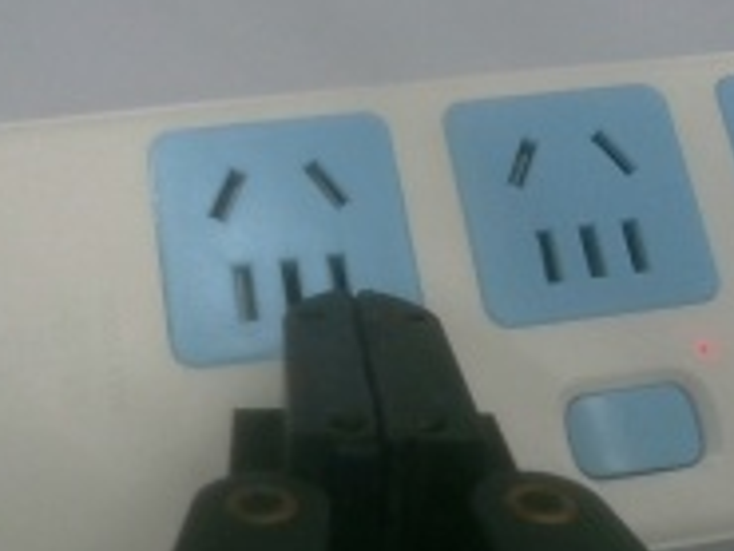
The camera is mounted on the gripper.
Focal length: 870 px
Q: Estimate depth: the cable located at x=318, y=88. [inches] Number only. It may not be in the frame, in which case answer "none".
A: none
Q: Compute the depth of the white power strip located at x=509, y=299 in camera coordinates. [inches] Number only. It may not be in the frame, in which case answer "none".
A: 4.7
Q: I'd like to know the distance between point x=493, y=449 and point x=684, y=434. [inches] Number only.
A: 2.0
